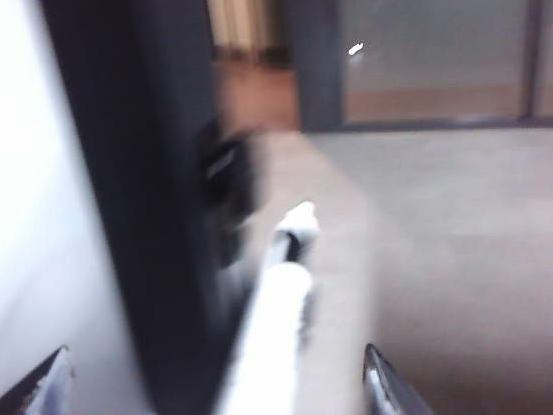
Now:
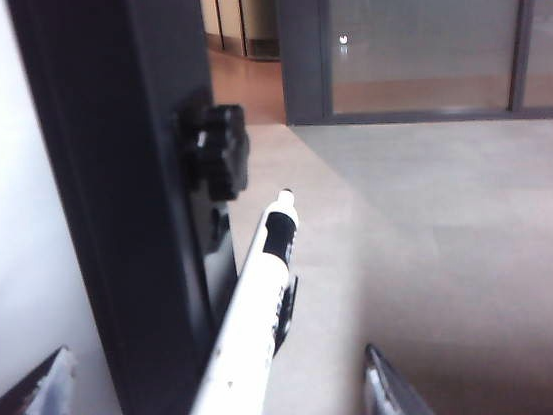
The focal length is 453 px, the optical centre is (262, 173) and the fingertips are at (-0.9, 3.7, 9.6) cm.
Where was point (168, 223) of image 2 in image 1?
[183, 243]
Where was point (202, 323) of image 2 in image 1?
[216, 330]
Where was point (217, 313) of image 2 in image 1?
[231, 321]
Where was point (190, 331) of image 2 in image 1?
[205, 337]
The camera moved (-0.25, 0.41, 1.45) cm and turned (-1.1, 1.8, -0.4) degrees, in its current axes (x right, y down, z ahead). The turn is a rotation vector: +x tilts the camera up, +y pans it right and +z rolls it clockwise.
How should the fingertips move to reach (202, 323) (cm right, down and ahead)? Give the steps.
Same point in image 1: (216, 330)
Lens distortion: small
With the camera's turn undone = (216, 330) rotated by (1.1, -1.8, 0.4) degrees = (201, 321)
Shift in y = 321 - 323 = -2 px, too small to triangulate
Depth: about 12.7 cm
Right of the camera = (x - centre x) * depth / focal length = (202 - 262) * 12.7 / 453 = -1.7 cm
Down from the camera = (y - centre y) * depth / focal length = (323 - 173) * 12.7 / 453 = 4.2 cm
From the fingertips = (right, down, depth) - fingertips = (-1.7, 4.2, 12.7) - (-0.9, 3.7, 9.6) = (-0.8, 0.5, 3.1) cm
Between the fingers? no
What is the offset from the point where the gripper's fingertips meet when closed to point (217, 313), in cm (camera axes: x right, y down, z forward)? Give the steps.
Same point in image 1: (231, 321)
Lens distortion: small
With the camera's turn undone = (231, 321) rotated by (1.1, -1.8, 0.4) degrees = (216, 312)
Shift in x = 216 - 217 = -1 px, too small to triangulate
Depth: about 13.6 cm
Right of the camera = (x - centre x) * depth / focal length = (217 - 262) * 13.6 / 453 = -1.4 cm
Down from the camera = (y - centre y) * depth / focal length = (313 - 173) * 13.6 / 453 = 4.2 cm
From the fingertips = (right, down, depth) - fingertips = (-1.4, 4.2, 13.6) - (-0.9, 3.7, 9.6) = (-0.5, 0.5, 4.0) cm
Between the fingers? no
